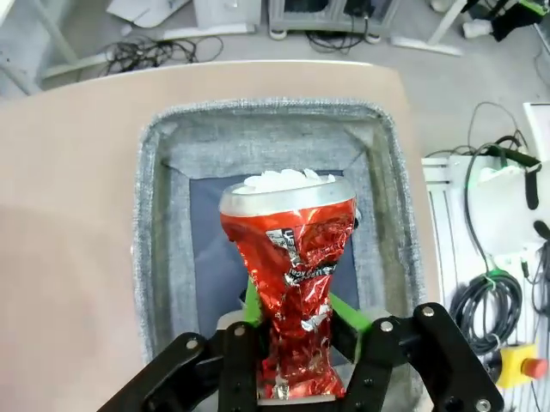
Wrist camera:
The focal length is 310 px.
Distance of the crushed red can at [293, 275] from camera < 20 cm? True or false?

True

